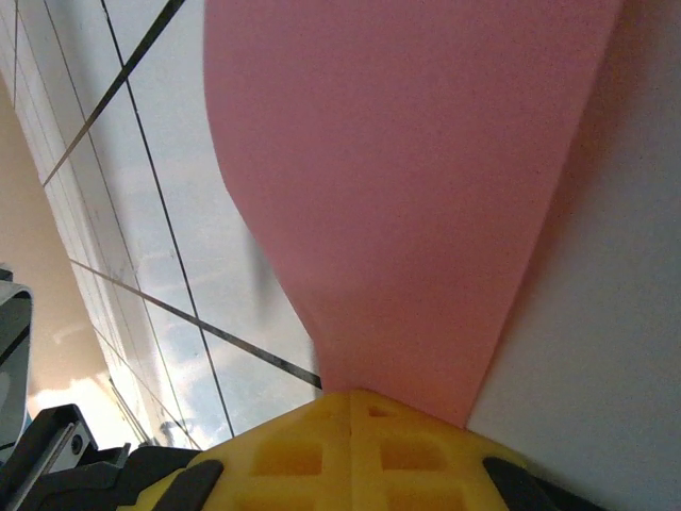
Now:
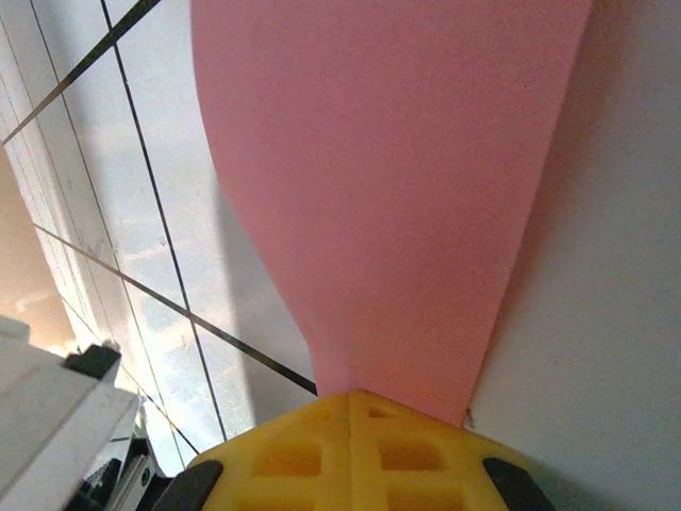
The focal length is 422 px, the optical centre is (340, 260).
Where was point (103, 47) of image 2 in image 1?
[118, 84]
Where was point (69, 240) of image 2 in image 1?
[99, 269]
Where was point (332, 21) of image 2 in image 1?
[285, 35]
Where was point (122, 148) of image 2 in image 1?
[138, 173]
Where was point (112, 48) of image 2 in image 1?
[125, 85]
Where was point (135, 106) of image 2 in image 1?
[146, 133]
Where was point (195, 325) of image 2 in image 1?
[205, 333]
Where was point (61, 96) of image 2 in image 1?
[87, 134]
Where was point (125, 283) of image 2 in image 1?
[145, 302]
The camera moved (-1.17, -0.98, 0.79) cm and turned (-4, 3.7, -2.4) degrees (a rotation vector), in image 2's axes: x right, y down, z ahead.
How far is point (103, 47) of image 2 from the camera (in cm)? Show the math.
In image 1: (118, 84)
Lens distortion: small
Without the rotation = (118, 84) rotated by (4, -3.7, 2.4) degrees = (82, 30)
Disparity in x = 82 - 103 = -21 px
Pixels from centre = 82 - 340 = -258 px
Depth = (focal length * move right - pixels from centre * move ahead) / disparity = (422 * (-1.17) - (-258) * 0.79) / (-21) = (-493.74 - (-203.82)) / (-21) = -289.92 / (-21) = 13.8 cm
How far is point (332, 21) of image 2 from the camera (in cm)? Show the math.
In image 1: (285, 35)
Lens distortion: small
Without the rotation = (285, 35) rotated by (4, -3.7, 2.4) degrees = (265, -10)
Disparity in x = 265 - 332 = -67 px
Pixels from centre = 265 - 340 = -75 px
Depth = (focal length * move right - pixels from centre * move ahead) / disparity = (422 * (-1.17) - (-75) * 0.79) / (-67) = (-493.74 - (-59.25)) / (-67) = -434.49 / (-67) = 6.5 cm
